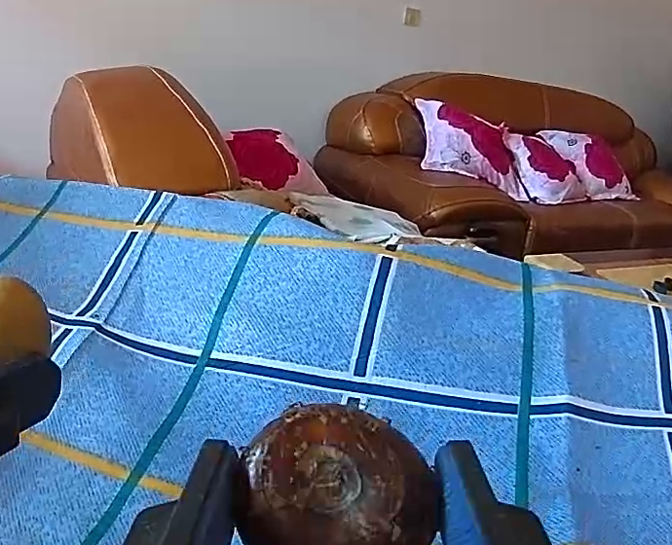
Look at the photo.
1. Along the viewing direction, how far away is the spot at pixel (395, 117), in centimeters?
247.6 cm.
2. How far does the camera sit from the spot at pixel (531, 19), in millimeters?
2974 mm.
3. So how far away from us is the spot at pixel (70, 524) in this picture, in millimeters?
198 mm.
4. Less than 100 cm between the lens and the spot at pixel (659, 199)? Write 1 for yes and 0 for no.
0
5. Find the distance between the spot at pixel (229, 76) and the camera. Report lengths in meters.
2.473 m.
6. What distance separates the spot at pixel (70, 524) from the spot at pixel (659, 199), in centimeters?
324.5 cm.
